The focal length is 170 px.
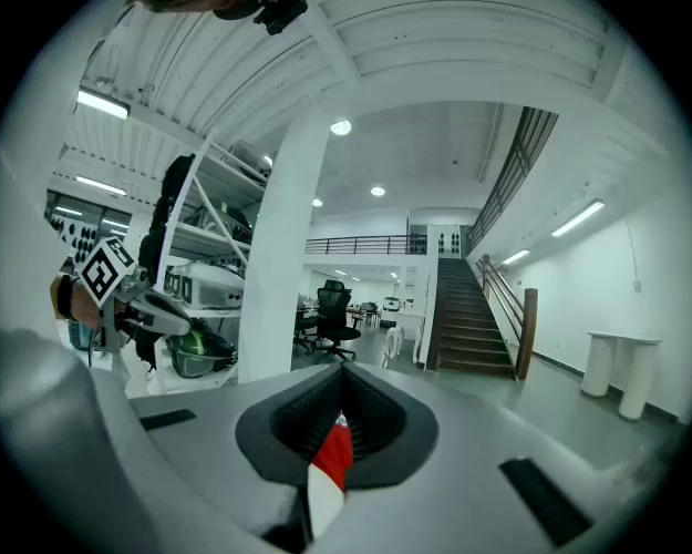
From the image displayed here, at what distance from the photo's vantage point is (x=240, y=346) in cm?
82.6

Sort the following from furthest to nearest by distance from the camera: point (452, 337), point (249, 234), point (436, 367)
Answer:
1. point (452, 337)
2. point (436, 367)
3. point (249, 234)

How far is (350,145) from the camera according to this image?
4.523m

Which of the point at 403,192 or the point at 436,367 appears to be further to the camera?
the point at 403,192

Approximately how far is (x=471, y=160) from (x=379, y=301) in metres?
6.367

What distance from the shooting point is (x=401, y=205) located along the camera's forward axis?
6394mm

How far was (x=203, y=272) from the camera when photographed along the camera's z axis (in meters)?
0.750

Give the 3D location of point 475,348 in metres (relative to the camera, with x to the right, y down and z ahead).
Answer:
(2.098, 1.148, 2.172)

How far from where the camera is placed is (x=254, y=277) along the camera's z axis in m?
0.848

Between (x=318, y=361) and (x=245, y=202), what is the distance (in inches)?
75.91

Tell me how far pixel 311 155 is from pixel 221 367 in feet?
5.053

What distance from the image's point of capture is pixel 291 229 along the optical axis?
93.8cm

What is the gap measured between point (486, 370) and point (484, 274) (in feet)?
8.718

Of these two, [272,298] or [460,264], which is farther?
[460,264]

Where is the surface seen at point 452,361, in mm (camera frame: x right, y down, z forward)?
(1546, 1226, 2025)

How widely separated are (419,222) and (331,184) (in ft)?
12.958

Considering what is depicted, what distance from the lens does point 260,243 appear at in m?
0.870

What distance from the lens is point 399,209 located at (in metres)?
6.696

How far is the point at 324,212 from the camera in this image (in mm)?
7654

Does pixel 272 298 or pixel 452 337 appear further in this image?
pixel 452 337

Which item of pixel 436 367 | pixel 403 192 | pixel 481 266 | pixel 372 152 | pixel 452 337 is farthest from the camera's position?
pixel 403 192

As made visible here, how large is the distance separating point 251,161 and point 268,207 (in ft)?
1.190

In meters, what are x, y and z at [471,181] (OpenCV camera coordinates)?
(4.872, -3.758, 5.101)
